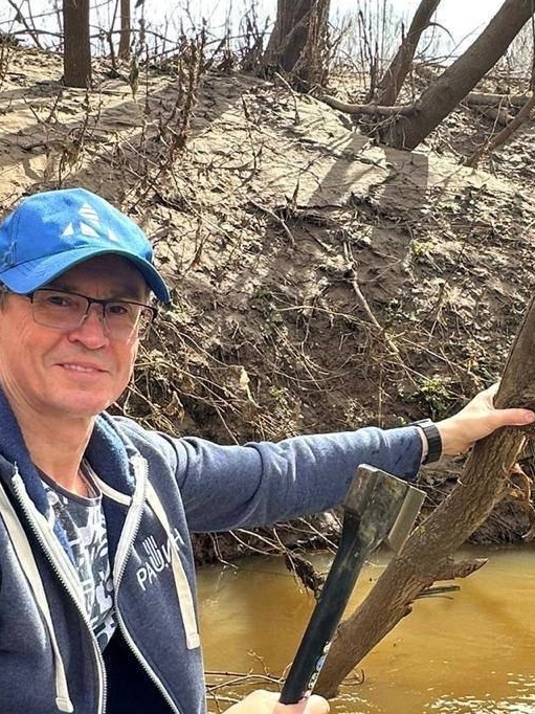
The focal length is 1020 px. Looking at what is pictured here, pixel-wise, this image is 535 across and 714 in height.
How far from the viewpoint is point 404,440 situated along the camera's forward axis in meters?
2.27

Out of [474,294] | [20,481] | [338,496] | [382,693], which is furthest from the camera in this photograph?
[474,294]

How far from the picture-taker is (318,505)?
2197 mm

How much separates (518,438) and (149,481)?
1074 mm

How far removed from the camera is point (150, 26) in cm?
754

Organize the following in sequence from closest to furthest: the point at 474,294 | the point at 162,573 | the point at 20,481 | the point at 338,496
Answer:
the point at 20,481 → the point at 162,573 → the point at 338,496 → the point at 474,294

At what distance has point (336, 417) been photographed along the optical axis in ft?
17.5

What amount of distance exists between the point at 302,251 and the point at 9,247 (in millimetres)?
4458

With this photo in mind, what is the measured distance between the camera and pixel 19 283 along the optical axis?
61.3 inches

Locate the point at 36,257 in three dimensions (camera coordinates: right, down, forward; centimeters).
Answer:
(-36, -15, 156)

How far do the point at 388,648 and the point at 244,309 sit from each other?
80.5 inches

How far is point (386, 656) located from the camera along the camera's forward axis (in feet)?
13.8

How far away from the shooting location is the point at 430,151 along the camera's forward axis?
7.53m

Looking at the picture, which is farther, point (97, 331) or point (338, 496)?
point (338, 496)

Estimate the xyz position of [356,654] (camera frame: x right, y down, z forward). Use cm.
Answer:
(26, 85, 287)

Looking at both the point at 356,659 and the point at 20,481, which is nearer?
the point at 20,481

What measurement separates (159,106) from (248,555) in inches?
130

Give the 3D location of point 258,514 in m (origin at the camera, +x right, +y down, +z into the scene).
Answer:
(-0.02, 0.33, 2.13)

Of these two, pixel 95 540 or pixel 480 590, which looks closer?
pixel 95 540

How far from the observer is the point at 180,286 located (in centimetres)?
542

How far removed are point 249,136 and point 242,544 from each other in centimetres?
315

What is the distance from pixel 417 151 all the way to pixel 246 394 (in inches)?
122

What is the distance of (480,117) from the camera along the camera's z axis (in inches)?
347
